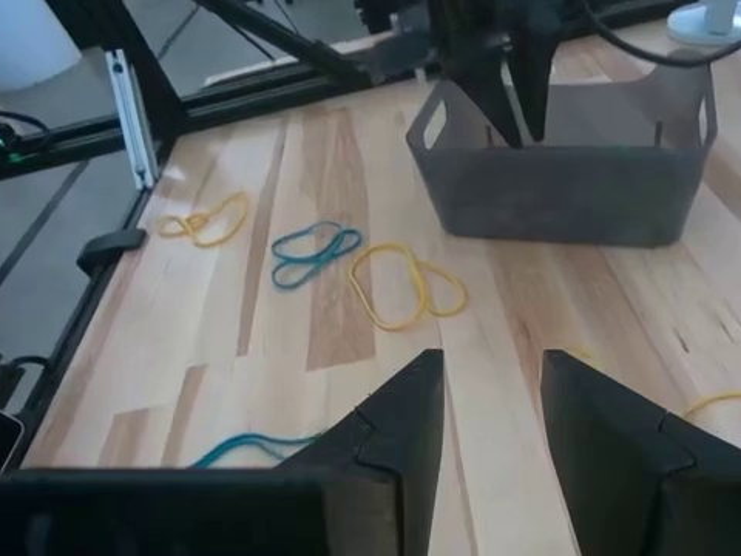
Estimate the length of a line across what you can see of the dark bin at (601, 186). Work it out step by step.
Real size: about 17.4 cm
Edge pixels: (421, 173), (706, 153)
Size in the image = sqrt((706 - 421)^2 + (173 - 153)^2) = 286 px
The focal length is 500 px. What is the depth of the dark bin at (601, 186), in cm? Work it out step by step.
Depth = focal length * real size / size in the image = 500 * 17.4 / 286 = 30.4 cm
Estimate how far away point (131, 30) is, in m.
0.53
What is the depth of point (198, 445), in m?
0.30
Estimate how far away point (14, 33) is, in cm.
283.7
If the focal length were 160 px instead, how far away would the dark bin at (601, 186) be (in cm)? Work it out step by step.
Depth = focal length * real size / size in the image = 160 * 17.4 / 286 = 9.7 cm
